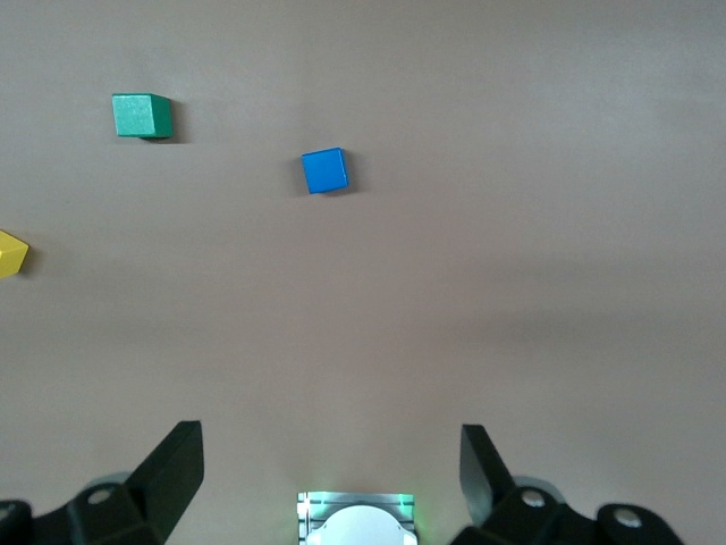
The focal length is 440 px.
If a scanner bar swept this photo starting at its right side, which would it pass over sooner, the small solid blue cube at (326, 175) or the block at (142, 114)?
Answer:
the small solid blue cube
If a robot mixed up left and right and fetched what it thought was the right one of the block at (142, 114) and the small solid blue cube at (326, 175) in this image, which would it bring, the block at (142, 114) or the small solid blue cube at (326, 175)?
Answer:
the block
